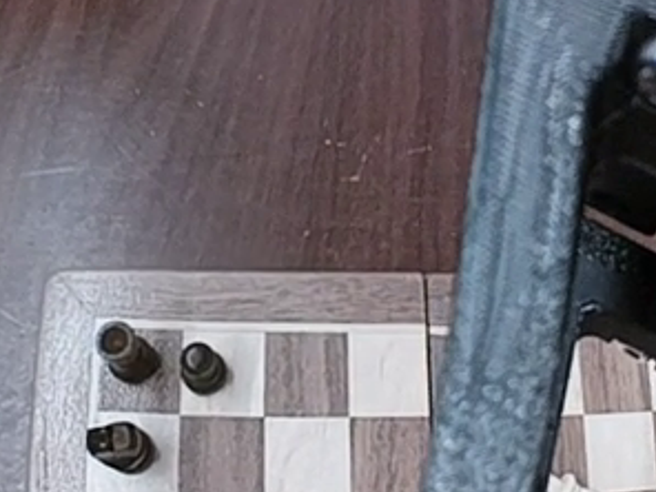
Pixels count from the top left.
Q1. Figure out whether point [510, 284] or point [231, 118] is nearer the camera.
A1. point [510, 284]

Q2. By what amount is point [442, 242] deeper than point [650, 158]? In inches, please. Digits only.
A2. 9.7

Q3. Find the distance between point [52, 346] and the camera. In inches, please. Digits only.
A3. 10.3

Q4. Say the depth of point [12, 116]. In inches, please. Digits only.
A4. 12.6

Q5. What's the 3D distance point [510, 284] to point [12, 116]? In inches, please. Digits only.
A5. 12.3

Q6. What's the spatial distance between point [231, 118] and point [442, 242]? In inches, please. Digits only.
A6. 4.2

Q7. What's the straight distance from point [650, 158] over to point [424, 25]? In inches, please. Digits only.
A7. 12.0

